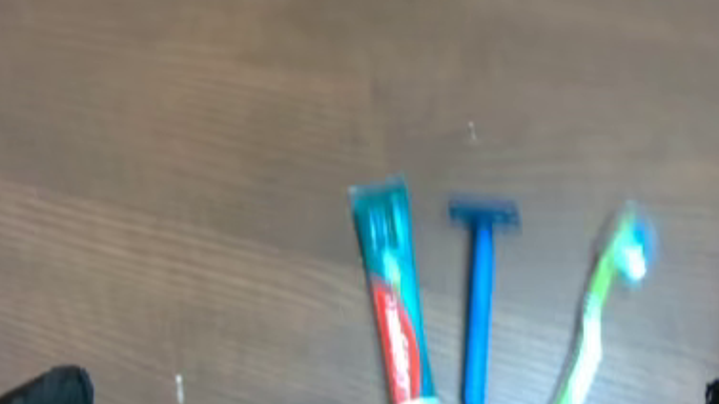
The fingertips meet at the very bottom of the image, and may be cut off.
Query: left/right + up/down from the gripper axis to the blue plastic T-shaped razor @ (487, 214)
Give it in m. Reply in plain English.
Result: Move 0.048 m right and 0.101 m down.
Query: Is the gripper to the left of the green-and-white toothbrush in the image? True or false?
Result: True.
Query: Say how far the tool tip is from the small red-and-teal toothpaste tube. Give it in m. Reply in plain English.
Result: The gap is 0.253 m.
